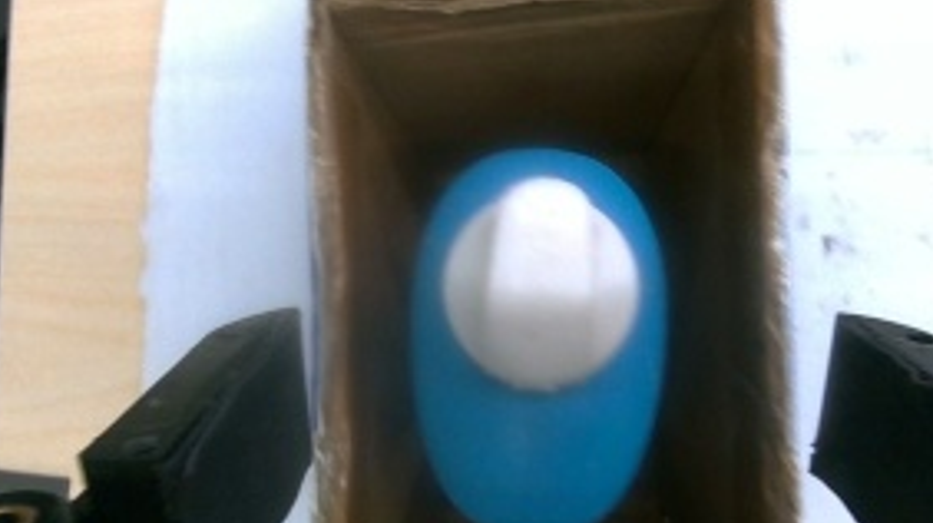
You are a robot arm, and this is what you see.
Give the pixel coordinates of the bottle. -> (537, 451)
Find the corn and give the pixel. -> Not in this picture.
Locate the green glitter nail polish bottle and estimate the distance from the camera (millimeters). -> Not in view.
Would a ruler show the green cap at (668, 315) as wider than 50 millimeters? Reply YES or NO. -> Not in view.
